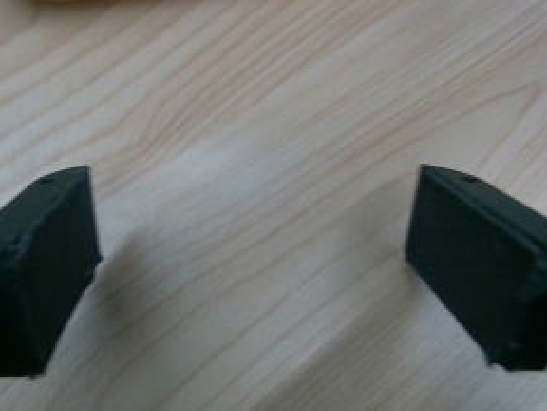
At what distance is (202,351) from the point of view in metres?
0.10

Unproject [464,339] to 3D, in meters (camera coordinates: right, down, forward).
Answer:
(0.048, 0.034, 0.110)

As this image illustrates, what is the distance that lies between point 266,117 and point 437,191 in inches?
2.30

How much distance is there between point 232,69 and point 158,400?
101 millimetres

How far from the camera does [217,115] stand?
0.13m

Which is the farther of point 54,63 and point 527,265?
point 54,63

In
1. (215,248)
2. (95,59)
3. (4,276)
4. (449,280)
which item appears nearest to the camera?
(4,276)

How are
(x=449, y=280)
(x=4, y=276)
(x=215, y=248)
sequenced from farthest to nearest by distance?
(x=215, y=248) > (x=449, y=280) > (x=4, y=276)

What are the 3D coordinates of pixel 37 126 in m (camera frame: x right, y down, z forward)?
(-0.074, -0.025, 0.122)

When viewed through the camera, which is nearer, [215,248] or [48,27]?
[215,248]

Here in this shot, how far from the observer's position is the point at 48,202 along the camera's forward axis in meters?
0.07

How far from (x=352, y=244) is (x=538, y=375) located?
0.05m

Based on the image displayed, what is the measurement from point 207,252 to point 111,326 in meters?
0.03

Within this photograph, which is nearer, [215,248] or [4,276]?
[4,276]

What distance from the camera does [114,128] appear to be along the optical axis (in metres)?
0.12

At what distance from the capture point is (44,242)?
0.07 metres

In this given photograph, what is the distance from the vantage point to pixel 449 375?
106mm

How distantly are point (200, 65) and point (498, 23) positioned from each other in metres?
0.11

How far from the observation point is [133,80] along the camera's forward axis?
132 millimetres

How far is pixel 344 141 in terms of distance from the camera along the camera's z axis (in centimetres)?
12.9

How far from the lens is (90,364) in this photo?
0.322 ft

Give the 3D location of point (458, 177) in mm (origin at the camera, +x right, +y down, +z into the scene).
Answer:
(40, -6, 94)
